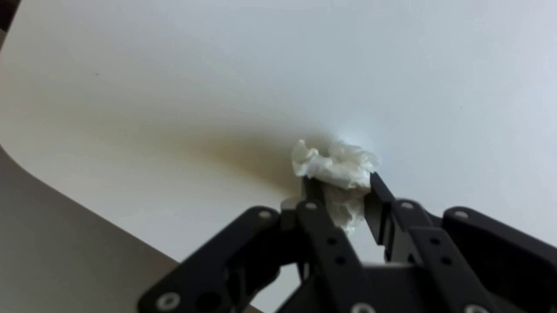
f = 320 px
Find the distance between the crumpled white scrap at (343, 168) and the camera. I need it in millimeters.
The depth is 152 millimeters.
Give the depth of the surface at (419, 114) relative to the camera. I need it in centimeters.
The surface at (419, 114) sits about 15.6 centimeters away.
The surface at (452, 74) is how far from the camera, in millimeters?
146 millimeters or so.
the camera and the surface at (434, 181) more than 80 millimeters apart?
yep
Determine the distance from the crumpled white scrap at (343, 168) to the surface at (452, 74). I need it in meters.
It's about 0.065 meters.
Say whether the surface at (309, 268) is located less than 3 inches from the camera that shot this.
nope
